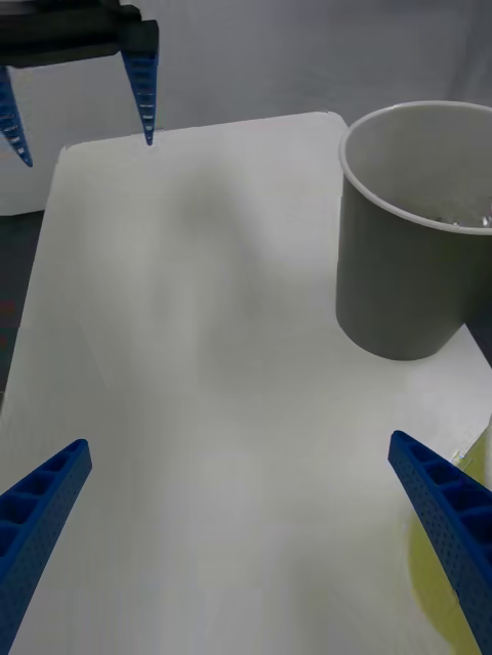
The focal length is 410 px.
Point (84, 77) sits fifty-eight inches from the camera.
Between point (244, 263) and point (363, 544), the one more in the foreground is point (363, 544).
Measured from the camera, point (473, 427) is eighteen inches away.
The direct distance between point (171, 217) and point (244, 263) works out to seven inches.
